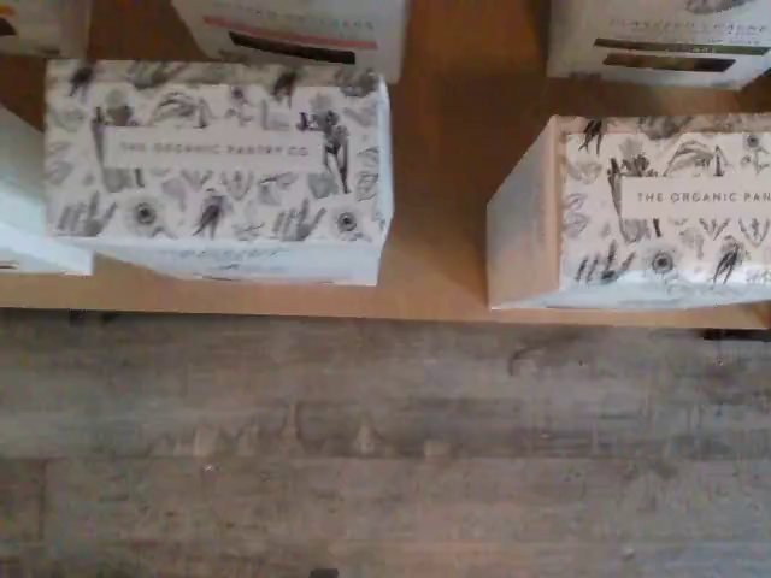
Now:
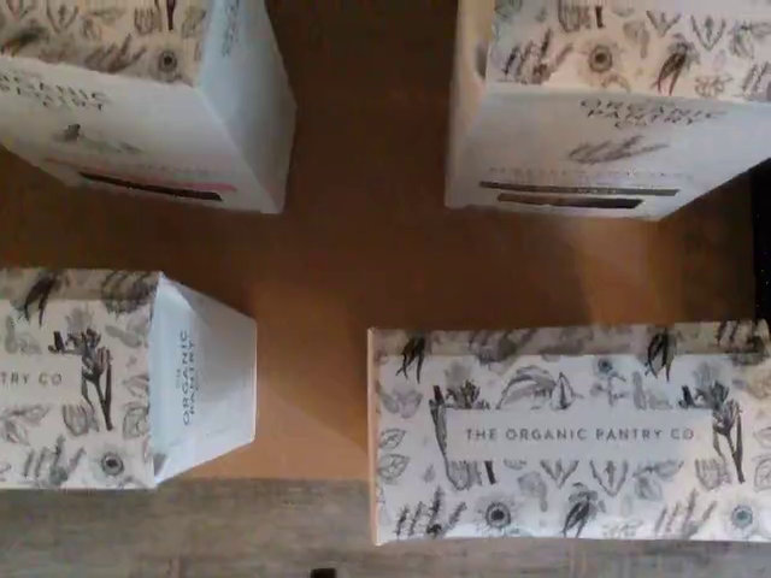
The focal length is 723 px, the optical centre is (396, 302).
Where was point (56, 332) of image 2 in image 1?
[301, 113]
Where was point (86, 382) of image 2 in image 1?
[327, 154]
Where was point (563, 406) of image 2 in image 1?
[718, 174]
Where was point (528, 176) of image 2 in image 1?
[640, 31]
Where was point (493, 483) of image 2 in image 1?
[659, 237]
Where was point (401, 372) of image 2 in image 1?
[583, 147]
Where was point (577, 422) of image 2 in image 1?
[730, 186]
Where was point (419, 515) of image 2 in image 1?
[597, 264]
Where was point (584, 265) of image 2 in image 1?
hidden
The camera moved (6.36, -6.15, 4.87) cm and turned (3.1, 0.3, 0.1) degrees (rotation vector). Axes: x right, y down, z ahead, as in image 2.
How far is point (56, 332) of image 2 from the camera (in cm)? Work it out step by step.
Same point in image 1: (301, 113)
Lens distortion: small
Without the rotation = (301, 113) rotated by (-3.1, -0.3, -0.1) degrees = (298, 154)
Disparity in x = 298 − 56 = 242 px
Pixels from centre = 298 − 396 = -98 px
Depth = (focal length × move right − pixels from centre × move ahead) ÷ disparity = (723 × 6.36 − (-98) × 4.87) ÷ 242 = (4598.28 − (-477.26)) ÷ 242 = 5075.54 ÷ 242 = 21.0 cm
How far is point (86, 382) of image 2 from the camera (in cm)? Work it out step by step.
Same point in image 1: (327, 154)
Lens distortion: small
Without the rotation = (327, 154) rotated by (-3.1, -0.3, -0.1) degrees = (324, 194)
Disparity in x = 324 − 86 = 238 px
Pixels from centre = 324 − 396 = -72 px
Depth = (focal length × move right − pixels from centre × move ahead) ÷ disparity = (723 × 6.36 − (-72) × 4.87) ÷ 238 = (4598.28 − (-350.64)) ÷ 238 = 4948.92 ÷ 238 = 20.8 cm
